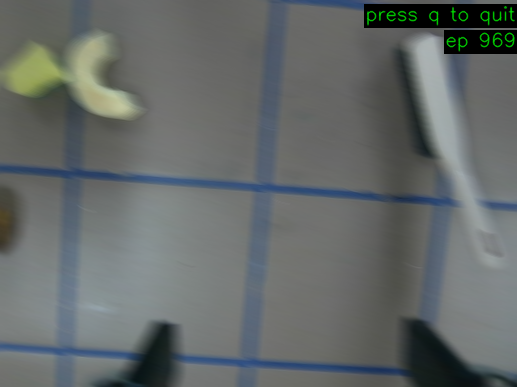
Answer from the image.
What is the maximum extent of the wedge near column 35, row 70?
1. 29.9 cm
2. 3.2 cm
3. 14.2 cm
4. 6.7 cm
4.

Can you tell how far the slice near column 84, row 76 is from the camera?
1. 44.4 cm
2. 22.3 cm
1.

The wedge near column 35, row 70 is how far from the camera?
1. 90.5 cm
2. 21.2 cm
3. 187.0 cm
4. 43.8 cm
4.

